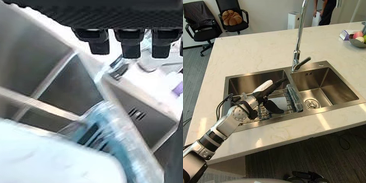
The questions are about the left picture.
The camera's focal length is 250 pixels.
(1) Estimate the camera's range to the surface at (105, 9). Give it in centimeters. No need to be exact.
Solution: 6 centimeters
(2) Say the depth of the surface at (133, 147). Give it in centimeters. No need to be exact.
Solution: 25 centimeters
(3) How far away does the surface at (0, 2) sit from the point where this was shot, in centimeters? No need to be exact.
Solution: 36 centimeters
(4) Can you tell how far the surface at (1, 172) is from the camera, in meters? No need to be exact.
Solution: 0.14 meters
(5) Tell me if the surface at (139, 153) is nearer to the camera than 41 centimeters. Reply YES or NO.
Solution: YES
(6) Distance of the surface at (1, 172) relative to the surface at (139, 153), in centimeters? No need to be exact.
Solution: 15 centimeters
